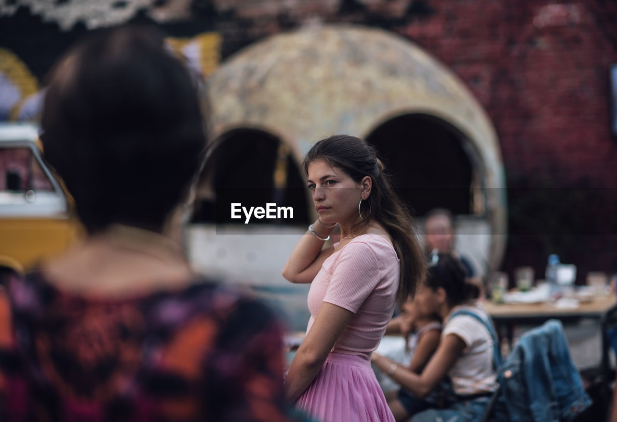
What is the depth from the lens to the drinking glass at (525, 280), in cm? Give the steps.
Opposite edges: (524, 266), (524, 291)
Actual size across the line of sight ≈ 22.6 cm
Size in pixels = 291 - 266 = 25 px
Focal length ≈ 630 px
Distance from the camera = focal length · actual size / size in pixels = 630 · 22.6 / 25 = 569.5 cm
